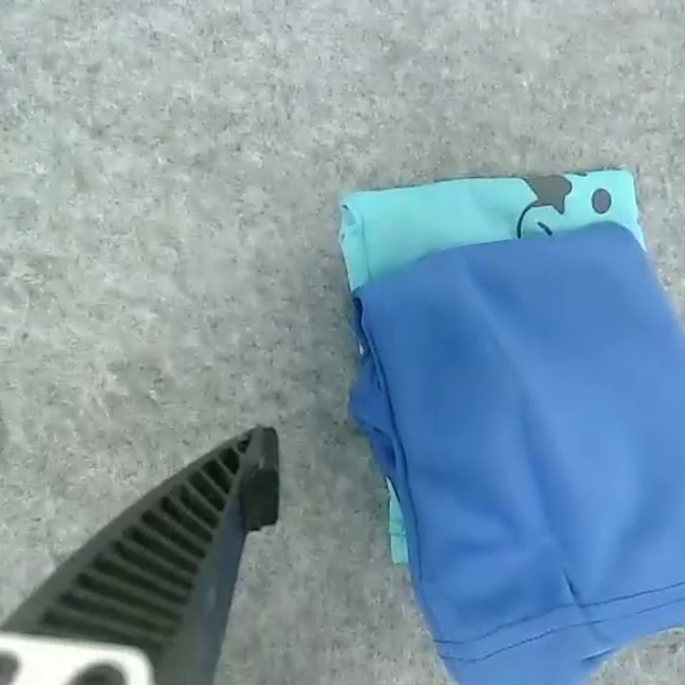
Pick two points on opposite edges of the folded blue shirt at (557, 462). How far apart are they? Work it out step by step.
True size ≈ 15.9 cm
Edges: (482, 246), (621, 645)
Size in the image = √((621 - 482)² + (645 - 246)²) = 423 px
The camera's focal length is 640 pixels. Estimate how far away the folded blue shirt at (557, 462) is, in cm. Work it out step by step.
Distance = focal length × true size / size in the image = 640 × 15.9 / 423 = 24.1 cm
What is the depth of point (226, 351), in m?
0.273
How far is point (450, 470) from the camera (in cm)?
22.4
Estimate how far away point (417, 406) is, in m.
0.218
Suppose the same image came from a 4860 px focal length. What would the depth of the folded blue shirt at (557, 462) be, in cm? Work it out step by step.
Distance = focal length × true size / size in the image = 4860 × 15.9 / 423 = 182.7 cm
